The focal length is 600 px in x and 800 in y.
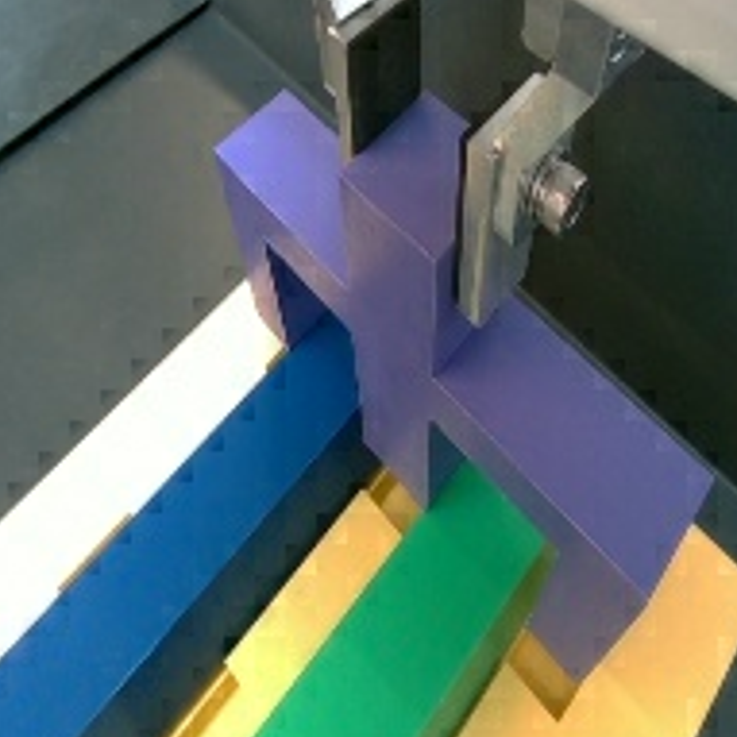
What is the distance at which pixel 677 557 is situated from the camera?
0.22 metres

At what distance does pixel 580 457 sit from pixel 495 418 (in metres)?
0.02

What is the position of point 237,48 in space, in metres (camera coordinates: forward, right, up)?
(0.445, -0.096, 0.177)

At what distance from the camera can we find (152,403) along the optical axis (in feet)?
0.87

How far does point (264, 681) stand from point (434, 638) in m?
0.07

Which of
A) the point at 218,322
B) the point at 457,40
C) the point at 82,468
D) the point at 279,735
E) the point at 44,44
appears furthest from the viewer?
the point at 44,44

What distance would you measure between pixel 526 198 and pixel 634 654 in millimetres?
149

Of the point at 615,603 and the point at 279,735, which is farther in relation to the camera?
the point at 279,735

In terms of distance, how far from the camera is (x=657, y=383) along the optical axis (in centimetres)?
29.6

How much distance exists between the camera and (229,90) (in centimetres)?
42.6

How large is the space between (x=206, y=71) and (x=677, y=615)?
0.39 m

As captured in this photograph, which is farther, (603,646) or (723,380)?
(723,380)

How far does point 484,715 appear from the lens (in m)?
0.20

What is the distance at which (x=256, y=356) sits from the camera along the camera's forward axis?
270 millimetres

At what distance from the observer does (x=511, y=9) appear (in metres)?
0.26

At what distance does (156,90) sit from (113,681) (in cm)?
33.9

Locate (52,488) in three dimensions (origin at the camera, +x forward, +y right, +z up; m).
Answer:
(0.251, -0.129, -0.037)

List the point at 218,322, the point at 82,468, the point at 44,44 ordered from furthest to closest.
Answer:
the point at 44,44
the point at 218,322
the point at 82,468

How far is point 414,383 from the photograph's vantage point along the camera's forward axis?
0.566 feet

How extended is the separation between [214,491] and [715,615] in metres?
0.18

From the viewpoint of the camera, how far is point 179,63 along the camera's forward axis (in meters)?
0.44

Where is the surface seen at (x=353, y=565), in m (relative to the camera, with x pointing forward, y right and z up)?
(0.227, -0.005, -0.055)

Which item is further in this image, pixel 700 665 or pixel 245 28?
pixel 245 28
